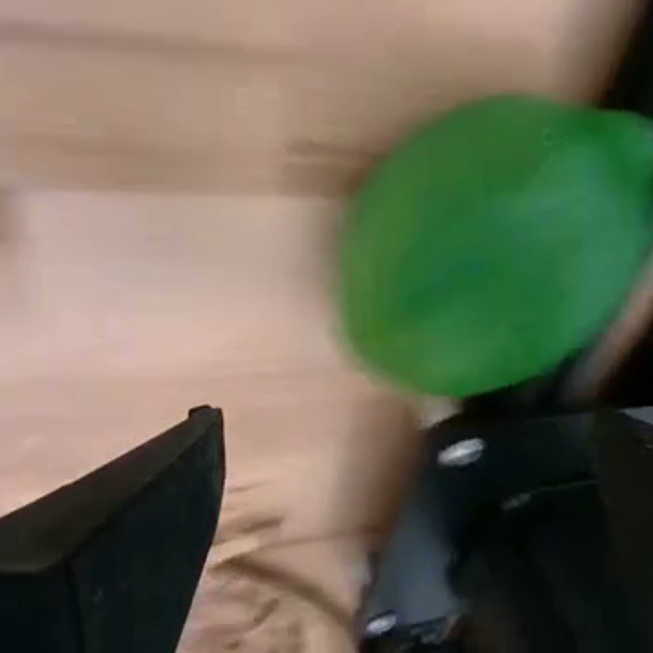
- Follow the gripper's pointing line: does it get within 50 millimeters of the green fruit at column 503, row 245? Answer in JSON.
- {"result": true}
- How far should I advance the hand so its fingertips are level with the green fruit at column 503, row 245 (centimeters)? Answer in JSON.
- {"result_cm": 0.6}
